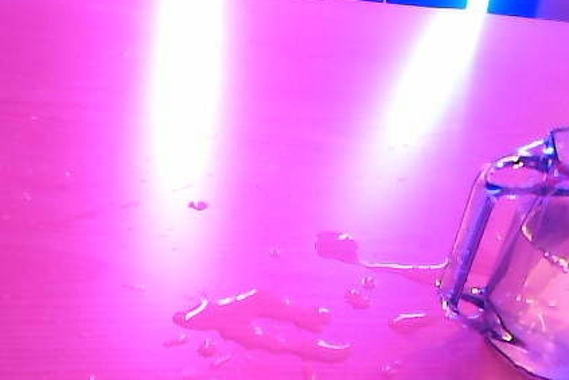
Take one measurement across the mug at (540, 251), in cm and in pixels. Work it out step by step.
Physical span ≈ 11.3 cm
Edges: (540, 139), (540, 377)
Apparent span = 377 - 139 = 238 px
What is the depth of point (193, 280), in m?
0.330
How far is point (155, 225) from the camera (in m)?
0.367
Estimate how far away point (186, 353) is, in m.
0.287
